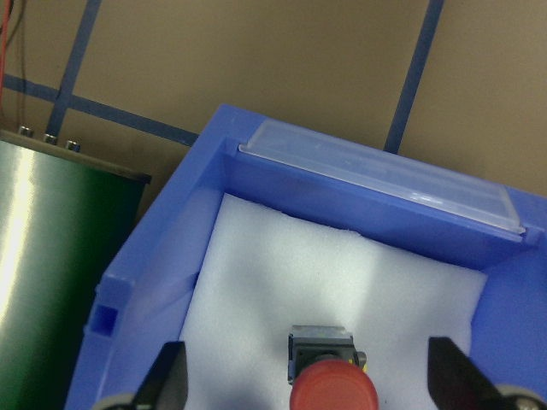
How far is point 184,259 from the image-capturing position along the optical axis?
0.668 ft

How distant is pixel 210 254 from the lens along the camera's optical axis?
247 mm

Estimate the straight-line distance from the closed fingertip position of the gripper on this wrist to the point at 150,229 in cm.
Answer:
8.0

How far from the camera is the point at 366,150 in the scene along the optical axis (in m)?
0.227

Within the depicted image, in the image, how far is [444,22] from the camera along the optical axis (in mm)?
276

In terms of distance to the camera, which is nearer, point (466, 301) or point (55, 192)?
point (55, 192)

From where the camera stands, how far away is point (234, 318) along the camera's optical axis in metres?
0.245

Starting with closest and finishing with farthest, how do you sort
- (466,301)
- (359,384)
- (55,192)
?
1. (359,384)
2. (55,192)
3. (466,301)

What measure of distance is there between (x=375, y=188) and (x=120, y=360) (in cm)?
14.4

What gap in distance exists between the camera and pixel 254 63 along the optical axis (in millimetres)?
280

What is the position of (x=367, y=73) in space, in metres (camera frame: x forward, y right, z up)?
(0.277, 0.063, 0.090)

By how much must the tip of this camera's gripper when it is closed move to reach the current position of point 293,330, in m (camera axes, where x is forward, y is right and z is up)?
(0.078, -0.002, -0.017)

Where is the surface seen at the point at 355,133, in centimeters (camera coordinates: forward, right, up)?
(27.6, 5.4, 4.8)

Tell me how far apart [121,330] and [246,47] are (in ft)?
0.694

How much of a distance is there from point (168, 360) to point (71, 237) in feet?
0.383

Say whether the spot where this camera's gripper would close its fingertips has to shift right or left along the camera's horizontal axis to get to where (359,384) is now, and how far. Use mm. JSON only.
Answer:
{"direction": "right", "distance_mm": 24}

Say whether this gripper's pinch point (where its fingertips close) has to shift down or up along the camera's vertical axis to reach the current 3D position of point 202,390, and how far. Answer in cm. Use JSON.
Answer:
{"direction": "down", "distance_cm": 5.7}

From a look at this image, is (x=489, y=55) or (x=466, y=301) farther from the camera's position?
(x=489, y=55)

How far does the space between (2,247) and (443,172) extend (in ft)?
0.814

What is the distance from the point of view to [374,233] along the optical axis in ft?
0.805

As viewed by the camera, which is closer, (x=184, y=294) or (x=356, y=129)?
(x=184, y=294)

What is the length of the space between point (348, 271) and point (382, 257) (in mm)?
23

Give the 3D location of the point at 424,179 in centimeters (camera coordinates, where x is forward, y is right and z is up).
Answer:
(21.9, 8.1, 1.3)

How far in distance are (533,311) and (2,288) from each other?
0.277 m

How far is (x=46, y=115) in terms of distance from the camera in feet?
0.936

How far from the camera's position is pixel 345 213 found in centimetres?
23.3

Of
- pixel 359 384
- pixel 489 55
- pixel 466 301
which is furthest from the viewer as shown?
pixel 489 55
